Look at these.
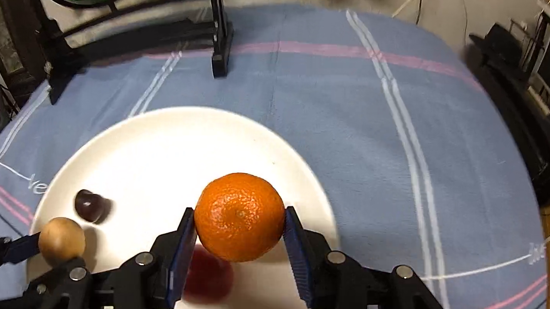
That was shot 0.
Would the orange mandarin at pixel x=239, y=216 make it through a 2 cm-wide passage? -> No
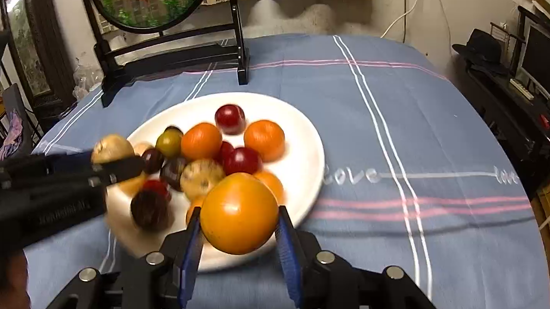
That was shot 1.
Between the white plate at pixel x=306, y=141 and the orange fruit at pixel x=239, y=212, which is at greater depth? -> For the white plate at pixel x=306, y=141 versus the orange fruit at pixel x=239, y=212, the deeper object is the white plate.
